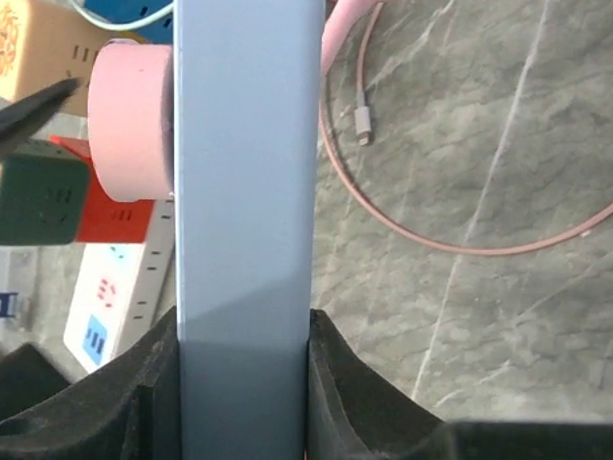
Q1. Work out how far pixel (53, 329) is from the camera's viewpoint.
A1. 57.0 cm

Q2. Camera-wise, pixel (278, 126) or pixel (478, 180), which is closer?
A2. Pixel (278, 126)

Q3. how far the blue socket @ (245, 128) from pixel (53, 329)
A3. 53.9 cm

Q4. How far does the blue socket @ (245, 128) lie from the point of view of this shot?
A4. 10.6 cm

Q5. For the log: distance between pixel (278, 126) and pixel (265, 257)?
A5. 2.5 cm

Q6. What's the range from the camera to pixel (460, 76)?
A6. 29.0 cm

Q7. Need to know if pixel (24, 273) is further from the camera than pixel (278, 99). (Y/N)
A7. Y

Q8. Distance of pixel (265, 257) from the lens?
A8. 11.2 cm

